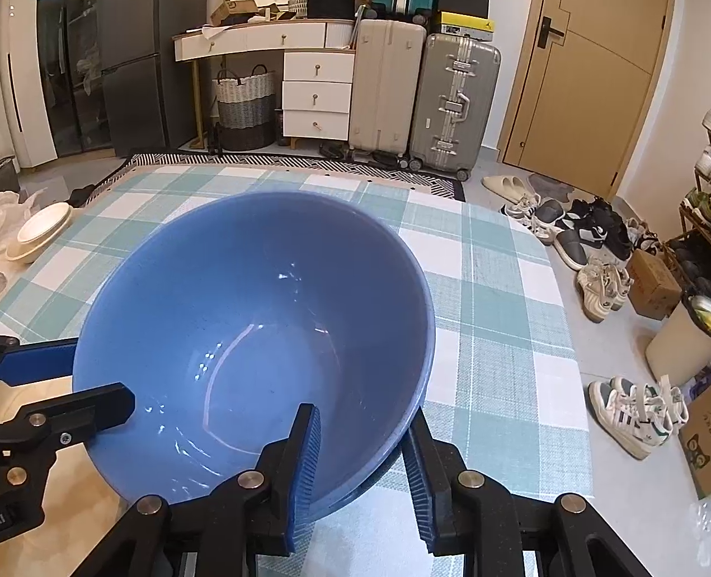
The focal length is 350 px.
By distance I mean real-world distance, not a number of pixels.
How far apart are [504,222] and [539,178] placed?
1.83 metres

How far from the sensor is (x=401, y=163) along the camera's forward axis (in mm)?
1622

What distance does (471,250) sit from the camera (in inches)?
15.25

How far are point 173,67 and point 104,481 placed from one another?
82.20 inches

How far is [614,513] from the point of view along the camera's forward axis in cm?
50.0

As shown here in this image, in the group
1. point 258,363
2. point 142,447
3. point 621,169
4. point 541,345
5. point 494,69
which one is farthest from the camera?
point 621,169

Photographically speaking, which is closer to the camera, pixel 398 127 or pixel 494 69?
pixel 494 69

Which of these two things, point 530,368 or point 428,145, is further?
point 428,145

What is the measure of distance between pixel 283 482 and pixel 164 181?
0.56m

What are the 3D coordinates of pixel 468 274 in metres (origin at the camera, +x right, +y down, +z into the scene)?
(0.120, -0.016, 0.352)

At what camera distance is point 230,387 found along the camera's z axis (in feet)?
0.62

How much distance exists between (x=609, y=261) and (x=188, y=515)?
171.1 centimetres

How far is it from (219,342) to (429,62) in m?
1.57

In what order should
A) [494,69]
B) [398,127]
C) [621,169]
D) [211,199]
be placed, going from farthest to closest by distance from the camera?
[621,169]
[398,127]
[494,69]
[211,199]

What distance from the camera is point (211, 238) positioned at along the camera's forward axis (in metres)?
0.19

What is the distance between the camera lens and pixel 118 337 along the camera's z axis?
0.505 ft

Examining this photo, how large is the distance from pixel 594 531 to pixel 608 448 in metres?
0.91

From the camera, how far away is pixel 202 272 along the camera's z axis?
18.8 cm

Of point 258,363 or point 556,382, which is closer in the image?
point 258,363

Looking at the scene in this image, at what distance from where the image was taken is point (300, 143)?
1769 millimetres

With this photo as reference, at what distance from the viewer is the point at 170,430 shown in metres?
0.16

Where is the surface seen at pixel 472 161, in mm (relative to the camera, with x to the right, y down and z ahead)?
(570, -642, 1550)

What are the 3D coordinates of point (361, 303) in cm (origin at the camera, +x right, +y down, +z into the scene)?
(0.3, 0.8, 16.9)
